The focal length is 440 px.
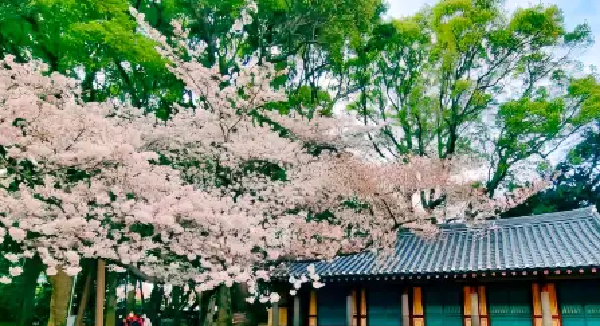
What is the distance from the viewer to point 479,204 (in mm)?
19476

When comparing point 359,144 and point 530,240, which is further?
point 359,144

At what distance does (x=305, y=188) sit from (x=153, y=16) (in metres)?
8.64

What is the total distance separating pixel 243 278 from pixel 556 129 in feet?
58.2

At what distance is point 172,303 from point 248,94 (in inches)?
987

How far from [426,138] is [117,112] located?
15.6m

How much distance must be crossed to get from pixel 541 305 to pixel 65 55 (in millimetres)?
18318

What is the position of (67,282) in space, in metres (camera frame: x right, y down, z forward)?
(-9.18, 4.75, 18.89)

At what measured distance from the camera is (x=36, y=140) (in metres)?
8.87

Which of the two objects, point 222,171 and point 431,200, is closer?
point 222,171

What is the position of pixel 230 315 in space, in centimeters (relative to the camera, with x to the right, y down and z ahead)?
(-343, 772, 2301)

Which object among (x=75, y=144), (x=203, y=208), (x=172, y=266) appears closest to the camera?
(x=75, y=144)

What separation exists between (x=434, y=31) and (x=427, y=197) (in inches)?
348

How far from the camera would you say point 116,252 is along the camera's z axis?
1021 cm

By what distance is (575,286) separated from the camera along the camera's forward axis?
1554cm

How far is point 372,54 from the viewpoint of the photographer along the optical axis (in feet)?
72.9

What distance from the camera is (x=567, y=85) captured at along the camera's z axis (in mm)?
21225

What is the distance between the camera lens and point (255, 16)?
17363 millimetres

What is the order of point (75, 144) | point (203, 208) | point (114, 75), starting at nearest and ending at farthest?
point (75, 144), point (203, 208), point (114, 75)

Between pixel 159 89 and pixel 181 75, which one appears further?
pixel 159 89

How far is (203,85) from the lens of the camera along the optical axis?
41.1ft

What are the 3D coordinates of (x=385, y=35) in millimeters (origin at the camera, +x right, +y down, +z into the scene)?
(4349, -6421, 21394)

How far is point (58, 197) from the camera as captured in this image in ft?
29.9
